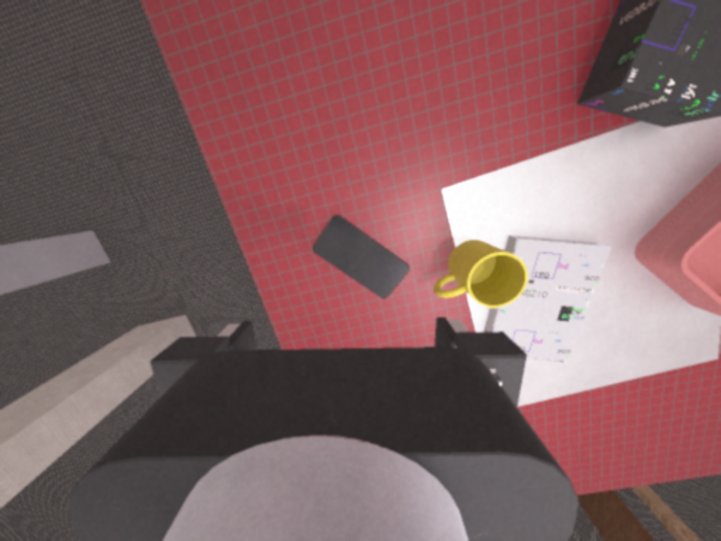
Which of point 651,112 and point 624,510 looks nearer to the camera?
point 651,112

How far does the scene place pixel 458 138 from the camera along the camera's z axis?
35.2cm

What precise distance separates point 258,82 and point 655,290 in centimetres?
66.0

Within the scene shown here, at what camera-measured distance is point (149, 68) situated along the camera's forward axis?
1040 mm

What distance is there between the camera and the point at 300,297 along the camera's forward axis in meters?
0.428

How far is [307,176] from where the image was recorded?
371 mm

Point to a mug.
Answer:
(487, 278)

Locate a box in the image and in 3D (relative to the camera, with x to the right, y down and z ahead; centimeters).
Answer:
[659, 62], at (30.9, -21.4, 26.9)

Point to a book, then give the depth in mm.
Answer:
(549,295), 390 mm

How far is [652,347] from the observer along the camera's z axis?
0.441 meters

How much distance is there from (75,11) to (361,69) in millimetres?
1459

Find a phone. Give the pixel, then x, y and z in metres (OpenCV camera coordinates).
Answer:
(361, 257), at (0.001, -0.020, 0.396)

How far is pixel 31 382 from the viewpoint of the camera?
1528mm

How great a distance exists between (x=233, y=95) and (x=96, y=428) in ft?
7.572

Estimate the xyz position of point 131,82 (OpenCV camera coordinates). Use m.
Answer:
(-0.925, -0.760, 1.056)

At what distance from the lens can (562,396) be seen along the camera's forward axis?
0.477 meters

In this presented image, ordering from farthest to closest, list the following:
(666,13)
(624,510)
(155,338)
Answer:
1. (624,510)
2. (155,338)
3. (666,13)

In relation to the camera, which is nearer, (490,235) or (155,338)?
(490,235)

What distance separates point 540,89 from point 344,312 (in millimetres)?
407

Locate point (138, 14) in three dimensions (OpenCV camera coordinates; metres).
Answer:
(-0.839, -0.967, 0.988)

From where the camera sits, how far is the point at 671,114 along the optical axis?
0.308 m
